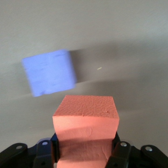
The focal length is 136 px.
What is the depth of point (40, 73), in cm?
19.5
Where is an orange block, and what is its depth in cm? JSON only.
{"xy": [85, 117], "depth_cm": 11.6}
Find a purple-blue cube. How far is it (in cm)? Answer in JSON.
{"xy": [48, 72], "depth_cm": 19.6}
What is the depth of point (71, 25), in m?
0.238
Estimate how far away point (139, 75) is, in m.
0.271
